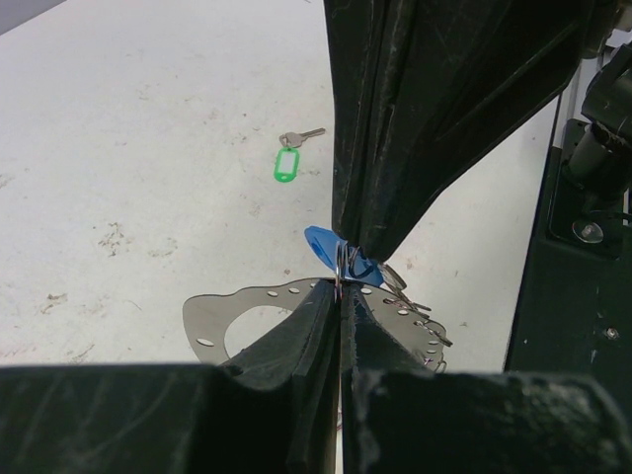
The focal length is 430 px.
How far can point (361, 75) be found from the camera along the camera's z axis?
9.5cm

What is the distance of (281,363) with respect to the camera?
7.8 cm

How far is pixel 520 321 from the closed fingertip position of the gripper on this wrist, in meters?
0.263

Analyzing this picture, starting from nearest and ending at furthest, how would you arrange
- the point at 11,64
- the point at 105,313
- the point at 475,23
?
1. the point at 475,23
2. the point at 105,313
3. the point at 11,64

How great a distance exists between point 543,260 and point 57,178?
0.477 meters

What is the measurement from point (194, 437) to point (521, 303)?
0.377 metres

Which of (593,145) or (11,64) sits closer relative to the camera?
(593,145)

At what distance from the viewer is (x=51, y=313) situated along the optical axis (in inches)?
13.93

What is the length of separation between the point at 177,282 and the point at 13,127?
11.14 inches

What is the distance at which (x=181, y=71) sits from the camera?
0.555 metres

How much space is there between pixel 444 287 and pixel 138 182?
313 mm

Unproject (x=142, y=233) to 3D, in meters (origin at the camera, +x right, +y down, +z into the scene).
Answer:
(-0.156, -0.003, 0.401)

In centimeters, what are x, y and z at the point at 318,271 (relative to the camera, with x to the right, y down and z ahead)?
(0.3, 3.0, 37.8)

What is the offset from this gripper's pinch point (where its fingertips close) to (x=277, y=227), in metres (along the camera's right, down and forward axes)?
(-0.043, -0.027, 0.257)

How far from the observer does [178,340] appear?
34.0 cm

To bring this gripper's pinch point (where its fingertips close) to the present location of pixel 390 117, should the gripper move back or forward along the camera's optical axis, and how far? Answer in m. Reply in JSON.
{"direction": "back", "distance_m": 0.052}

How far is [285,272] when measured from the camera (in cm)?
37.7

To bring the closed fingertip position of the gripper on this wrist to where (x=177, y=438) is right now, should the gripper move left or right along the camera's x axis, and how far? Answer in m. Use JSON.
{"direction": "left", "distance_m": 0.019}

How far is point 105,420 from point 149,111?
0.528 m

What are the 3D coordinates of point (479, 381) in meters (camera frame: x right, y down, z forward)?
(0.012, 0.011, 0.031)

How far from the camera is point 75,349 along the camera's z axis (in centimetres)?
33.6

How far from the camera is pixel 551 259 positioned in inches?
15.10

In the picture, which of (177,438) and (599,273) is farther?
(599,273)

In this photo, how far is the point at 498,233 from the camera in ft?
1.323

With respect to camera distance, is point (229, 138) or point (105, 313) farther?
point (229, 138)

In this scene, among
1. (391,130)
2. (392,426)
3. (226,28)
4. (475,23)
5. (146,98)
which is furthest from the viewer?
(226,28)

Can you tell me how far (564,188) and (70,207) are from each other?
0.492 metres
